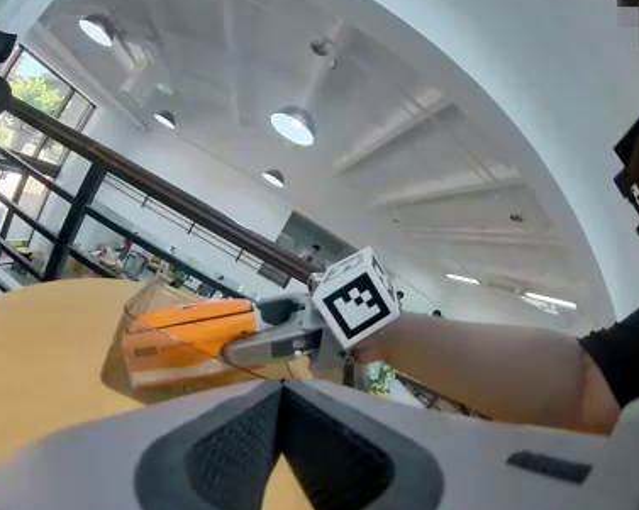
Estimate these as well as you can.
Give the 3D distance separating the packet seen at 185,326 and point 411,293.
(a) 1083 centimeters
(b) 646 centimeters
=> (b)
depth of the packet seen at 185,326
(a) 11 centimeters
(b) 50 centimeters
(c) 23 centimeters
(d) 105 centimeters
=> (c)
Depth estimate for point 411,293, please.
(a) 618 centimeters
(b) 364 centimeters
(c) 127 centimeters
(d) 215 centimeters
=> (a)
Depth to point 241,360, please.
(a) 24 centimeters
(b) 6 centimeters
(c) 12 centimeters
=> (a)
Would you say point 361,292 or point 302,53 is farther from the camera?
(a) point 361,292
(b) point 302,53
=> (b)
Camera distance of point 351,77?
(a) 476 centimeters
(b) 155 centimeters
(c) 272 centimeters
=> (c)
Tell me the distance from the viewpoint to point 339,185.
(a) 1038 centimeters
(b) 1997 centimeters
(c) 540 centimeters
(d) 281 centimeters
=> (c)
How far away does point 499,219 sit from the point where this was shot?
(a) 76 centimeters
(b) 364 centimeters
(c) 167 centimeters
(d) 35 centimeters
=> (b)
